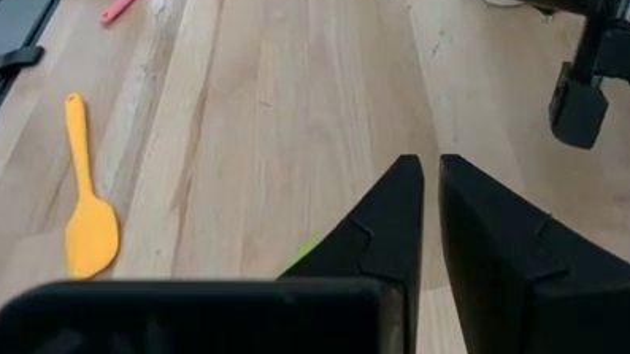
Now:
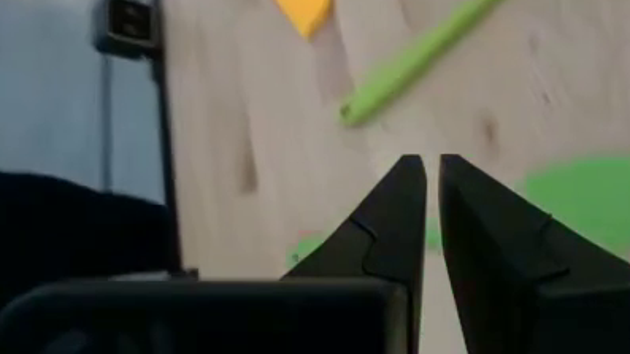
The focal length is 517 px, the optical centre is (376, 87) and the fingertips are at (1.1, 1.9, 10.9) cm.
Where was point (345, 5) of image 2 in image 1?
[123, 269]
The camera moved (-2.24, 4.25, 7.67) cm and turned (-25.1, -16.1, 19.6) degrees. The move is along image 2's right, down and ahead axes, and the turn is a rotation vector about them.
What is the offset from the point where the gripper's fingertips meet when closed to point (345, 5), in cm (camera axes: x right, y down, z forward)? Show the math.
Same point in image 1: (123, 269)
Lens distortion: small
Without the rotation = (123, 269) rotated by (25.1, 16.1, -19.6) degrees = (323, 74)
Disparity in y = 74 − 5 = 69 px
Pixels from centre = 74 − 87 = -13 px
Depth = (focal length × move down − pixels from centre × move ahead) / disparity = (517 × 4.25 − (-13) × 7.67) / 69 = (2197.25 − (-99.71)) / 69 = 2296.96 / 69 = 33.3 cm
Right of the camera = (x − centre x) × depth / focal length = (345 − 376) × 33.3 / 517 = -2.0 cm
Down from the camera = (y − centre y) × depth / focal length = (5 − 87) × 33.3 / 517 = -5.3 cm
Offset = (right, down, depth) − fingertips = (-2.0, -5.3, 33.3) − (1.1, 1.9, 10.9) = (-3.1, -7.2, 22.4) cm
If I closed now, would that point be between the fingertips? no
